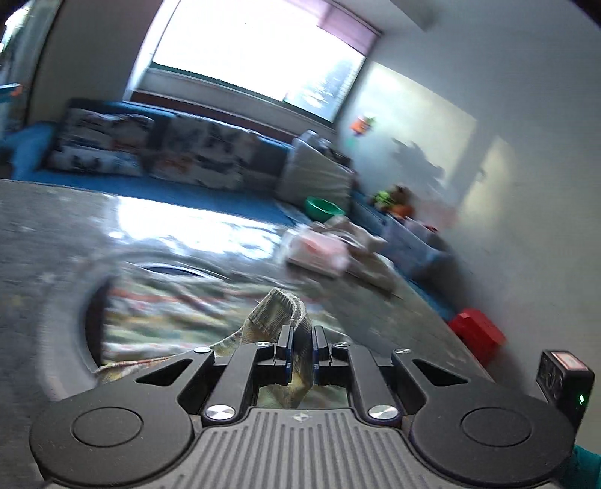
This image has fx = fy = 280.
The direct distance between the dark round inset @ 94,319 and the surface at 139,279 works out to 10 cm.
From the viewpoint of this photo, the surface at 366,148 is 248 cm away.
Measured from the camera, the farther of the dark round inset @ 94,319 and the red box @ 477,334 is the red box.
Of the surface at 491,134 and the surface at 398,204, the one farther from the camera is the surface at 398,204.
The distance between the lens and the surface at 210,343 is 31 cm.
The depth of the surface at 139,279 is 34 cm.
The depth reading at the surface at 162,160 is 154 cm.
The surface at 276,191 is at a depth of 204 cm.
